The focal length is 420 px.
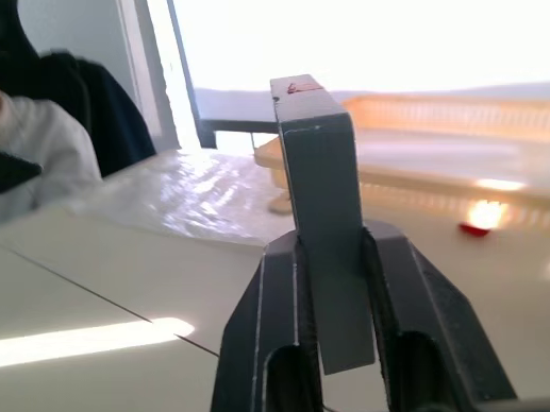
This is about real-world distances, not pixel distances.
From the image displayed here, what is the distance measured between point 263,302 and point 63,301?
0.448 meters

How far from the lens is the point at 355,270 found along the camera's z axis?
3.83 inches

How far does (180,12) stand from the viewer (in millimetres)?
1073

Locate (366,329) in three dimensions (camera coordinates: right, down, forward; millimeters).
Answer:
(23, 32, 103)

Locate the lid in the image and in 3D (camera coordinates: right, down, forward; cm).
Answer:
(321, 189), at (1.1, -0.4, 9.2)

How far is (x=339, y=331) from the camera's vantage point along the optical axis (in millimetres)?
103

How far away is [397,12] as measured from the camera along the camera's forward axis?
795 mm

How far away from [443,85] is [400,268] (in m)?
0.806

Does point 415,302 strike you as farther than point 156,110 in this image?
No

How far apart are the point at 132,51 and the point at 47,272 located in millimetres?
744

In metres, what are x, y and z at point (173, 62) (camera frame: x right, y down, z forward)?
(-0.260, -0.372, 1.088)

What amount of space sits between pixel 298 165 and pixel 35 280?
0.504 m

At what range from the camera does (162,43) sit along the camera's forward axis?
107.5cm

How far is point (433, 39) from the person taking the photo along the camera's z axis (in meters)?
0.771

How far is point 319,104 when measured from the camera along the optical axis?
0.333 ft

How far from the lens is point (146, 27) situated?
1.062 m

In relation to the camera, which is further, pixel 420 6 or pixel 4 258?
pixel 420 6
